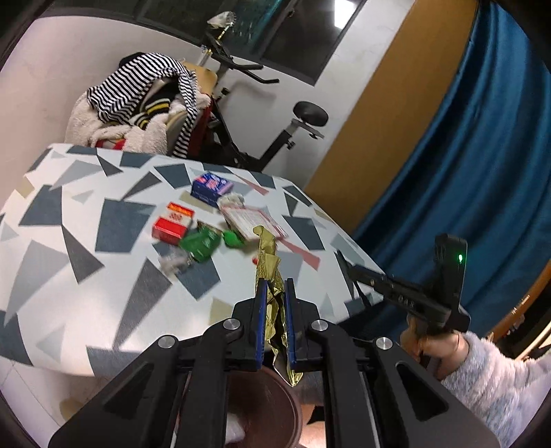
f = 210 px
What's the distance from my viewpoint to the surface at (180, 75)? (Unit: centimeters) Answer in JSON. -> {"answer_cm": 65.2}
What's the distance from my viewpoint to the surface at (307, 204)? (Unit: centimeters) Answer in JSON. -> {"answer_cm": 76.0}
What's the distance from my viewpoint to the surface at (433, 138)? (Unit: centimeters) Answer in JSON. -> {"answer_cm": 60.4}
